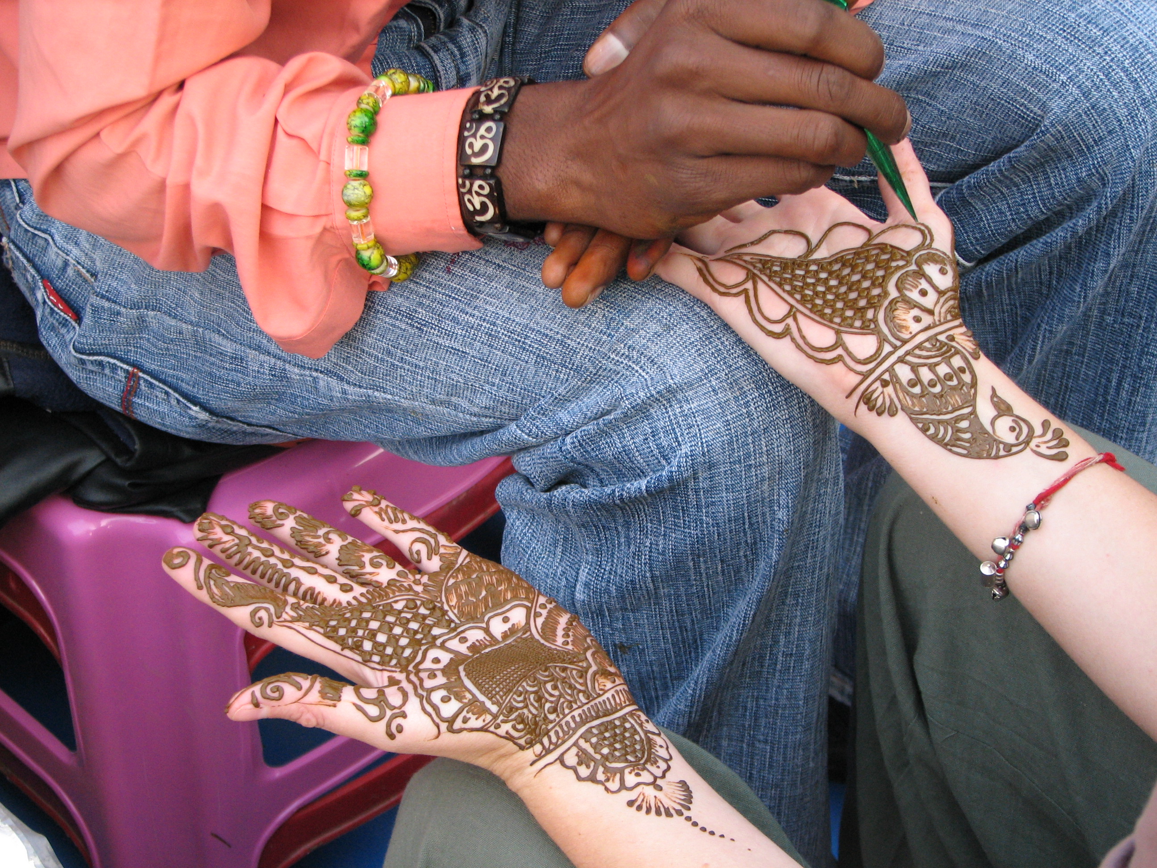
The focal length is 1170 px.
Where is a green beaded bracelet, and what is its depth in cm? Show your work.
Position in the image: (360, 171)
Endpoints: (369, 271), (381, 74)
Size in pixels = √((381 − 369)² + (271 − 74)²) = 197 px
Real size ≈ 8.2 cm
Depth = focal length × real size ÷ size in pixels = 1170 × 8.2 ÷ 197 = 48.7 cm
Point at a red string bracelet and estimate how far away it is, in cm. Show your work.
Position in the image: (1031, 524)
Endpoints: (981, 582), (1100, 452)
Size in pixels = √((1100 − 981)² + (582 − 452)²) = 176 px
Real size ≈ 6.8 cm
Depth = focal length × real size ÷ size in pixels = 1170 × 6.8 ÷ 176 = 45.2 cm
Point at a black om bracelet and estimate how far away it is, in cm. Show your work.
Position in the image: (487, 161)
Endpoints: (487, 81), (491, 236)
Size in pixels = √((491 − 487)² + (236 − 81)²) = 155 px
Real size ≈ 6.4 cm
Depth = focal length × real size ÷ size in pixels = 1170 × 6.4 ÷ 155 = 48.3 cm
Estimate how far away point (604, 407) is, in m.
0.497
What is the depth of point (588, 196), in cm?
46.8
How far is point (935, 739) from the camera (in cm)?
47.5
